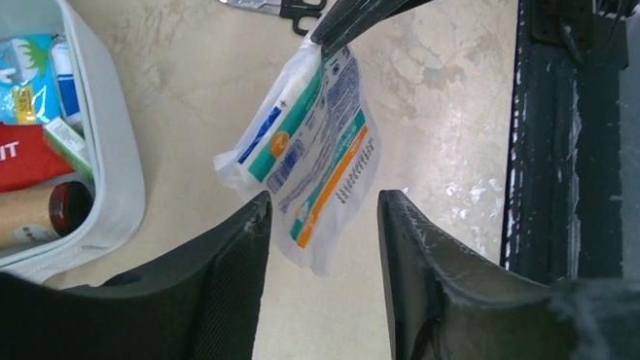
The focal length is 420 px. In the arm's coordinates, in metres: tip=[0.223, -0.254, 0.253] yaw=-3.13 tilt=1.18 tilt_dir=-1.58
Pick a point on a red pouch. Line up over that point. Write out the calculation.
Red pouch: at (9, 161)
Spot straight below the gripper: (329, 231)
Offset right in the image: about -0.268 m
Offset up in the image: about 0.066 m
Image right, in the arm's axes = (cos(yaw), sin(yaw)) = (cos(-3.13), sin(-3.13)) = (-1.000, -0.012)
Image up, in the arm's axes = (-sin(yaw), cos(yaw)) = (0.012, -1.000)
Move = offset right * image right + offset up * image up = -0.268 * (-1.000, -0.012) + 0.066 * (0.012, -1.000) = (0.269, -0.063) m
Goal = tip + move = (0.223, -0.254) + (0.269, -0.063) = (0.492, -0.317) m
Distance to move = sqrt(0.269^2 + (-0.063)^2) = 0.276 m
Already lined up (within 0.02 m)? 0.276 >= 0.02, so no
